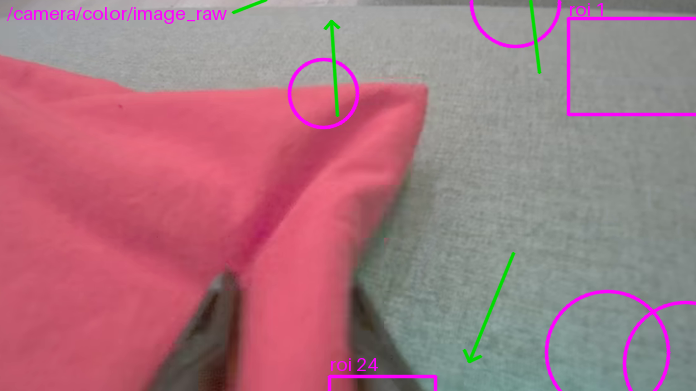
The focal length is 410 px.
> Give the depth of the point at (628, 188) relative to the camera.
About 0.120 m.
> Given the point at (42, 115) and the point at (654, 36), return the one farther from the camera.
The point at (654, 36).
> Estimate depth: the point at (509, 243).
About 0.111 m.
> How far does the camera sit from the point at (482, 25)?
About 0.194 m.
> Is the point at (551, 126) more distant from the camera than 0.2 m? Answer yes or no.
No.
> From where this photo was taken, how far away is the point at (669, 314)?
About 0.095 m.
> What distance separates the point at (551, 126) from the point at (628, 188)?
About 0.030 m.
